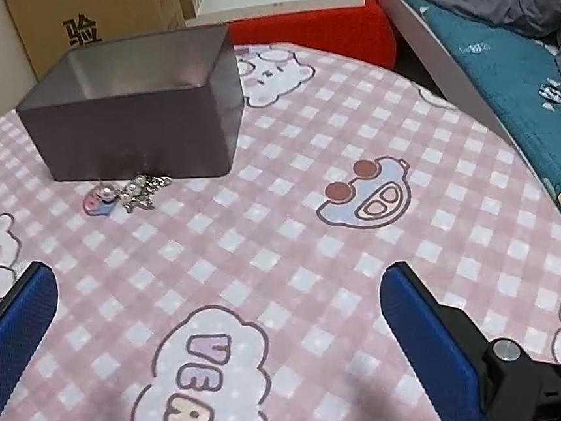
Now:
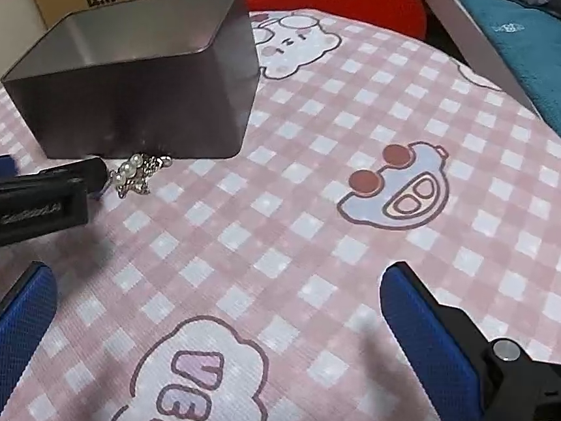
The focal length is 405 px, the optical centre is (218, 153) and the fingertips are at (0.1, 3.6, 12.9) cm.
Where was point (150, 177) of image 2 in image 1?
[153, 194]
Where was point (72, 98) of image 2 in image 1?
[78, 127]
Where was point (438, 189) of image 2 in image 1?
[401, 195]
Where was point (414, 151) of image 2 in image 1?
[380, 164]
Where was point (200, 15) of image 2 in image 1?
[193, 52]
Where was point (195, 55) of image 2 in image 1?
[192, 90]
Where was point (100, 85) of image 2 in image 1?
[104, 116]
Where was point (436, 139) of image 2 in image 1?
[399, 153]
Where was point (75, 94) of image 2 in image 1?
[81, 124]
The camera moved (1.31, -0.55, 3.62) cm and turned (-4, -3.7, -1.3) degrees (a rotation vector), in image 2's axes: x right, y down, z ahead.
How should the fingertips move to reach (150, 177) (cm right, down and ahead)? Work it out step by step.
Same point in image 1: (153, 194)
Lens distortion: small
With the camera's turn undone = (153, 194) rotated by (4, 3.7, 1.3) degrees = (179, 164)
Disparity in x = 179 - 150 = 29 px
Pixels from centre = 179 - 218 = -39 px
Depth = (focal length * move right - pixels from centre * move ahead) / disparity = (405 * 1.31 - (-39) * 3.62) / 29 = (530.55 - (-141.18)) / 29 = 671.73 / 29 = 23.2 cm
Right of the camera = (x - centre x) * depth / focal length = (150 - 218) * 23.2 / 405 = -3.9 cm
Down from the camera = (y - centre y) * depth / focal length = (177 - 153) * 23.2 / 405 = 1.4 cm
Offset = (right, down, depth) - fingertips = (-3.9, 1.4, 23.2) - (0.1, 3.6, 12.9) = (-4.0, -2.2, 10.3) cm
Between the fingers? no
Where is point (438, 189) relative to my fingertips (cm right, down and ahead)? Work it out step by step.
Same point in image 1: (401, 195)
Lens distortion: large, but it has little effect on this depth
With the camera's turn undone = (401, 195) rotated by (4, 3.7, 1.3) degrees = (432, 172)
Disparity in y = 172 - 189 = -17 px
Pixels from centre = 172 - 153 = 19 px
Depth = (focal length * move down - pixels from centre * move ahead) / disparity = (405 * (-0.55) - 19 * 3.62) / (-17) = (-222.75 - 68.78) / (-17) = -291.53 / (-17) = 17.1 cm
Right of the camera ~ 10.4 cm
Down from the camera ~ 1.7 cm
Offset = (right, down, depth) - fingertips = (10.4, 1.7, 17.1) - (0.1, 3.6, 12.9) = (10.3, -1.9, 4.2) cm
Between the fingers? no
